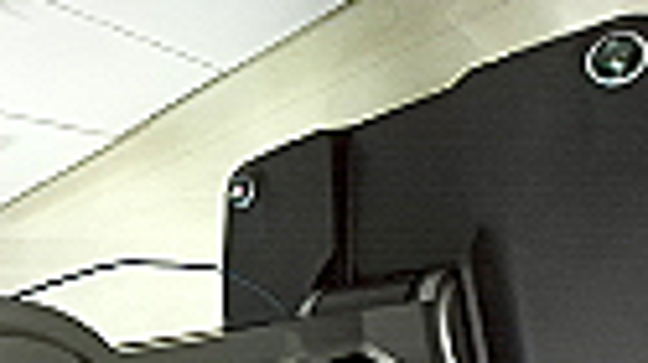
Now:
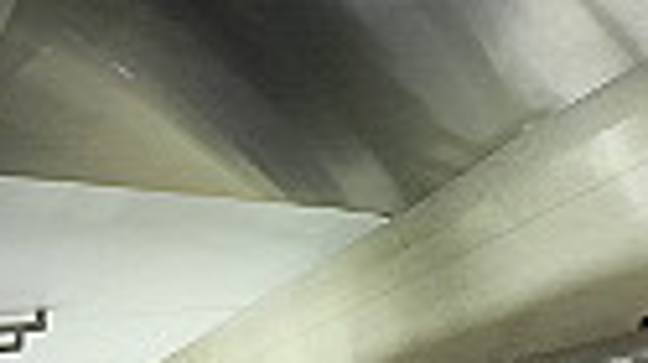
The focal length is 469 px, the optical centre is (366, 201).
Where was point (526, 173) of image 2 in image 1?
out of view
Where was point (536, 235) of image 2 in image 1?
[533, 8]
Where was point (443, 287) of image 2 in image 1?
[428, 59]
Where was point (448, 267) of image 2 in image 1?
[438, 39]
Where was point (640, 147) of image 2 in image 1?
out of view
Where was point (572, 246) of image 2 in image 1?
[565, 18]
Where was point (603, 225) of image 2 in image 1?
out of view
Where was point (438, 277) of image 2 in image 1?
[425, 49]
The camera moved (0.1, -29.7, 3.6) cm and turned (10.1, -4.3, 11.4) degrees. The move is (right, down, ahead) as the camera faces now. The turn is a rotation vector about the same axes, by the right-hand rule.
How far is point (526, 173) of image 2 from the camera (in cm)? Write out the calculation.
In image 1: out of view, so can't triangulate
Depth ≈ 80.2 cm
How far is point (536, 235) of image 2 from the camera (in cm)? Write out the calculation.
In image 1: (533, 8)
Lens distortion: small
Without the rotation = (533, 8) rotated by (-10.1, 4.3, -11.4) degrees = (530, 64)
Parallax in y = 64 - 235 = -171 px
Pixels from centre = 64 - 201 = -137 px
Depth = (focal length * move down - pixels from centre * move ahead) / parallax = (469 * (-29.7) - (-137) * 3.6) / (-171) = (-13929.3 - (-493.2)) / (-171) = -13436.1 / (-171) = 78.6 cm
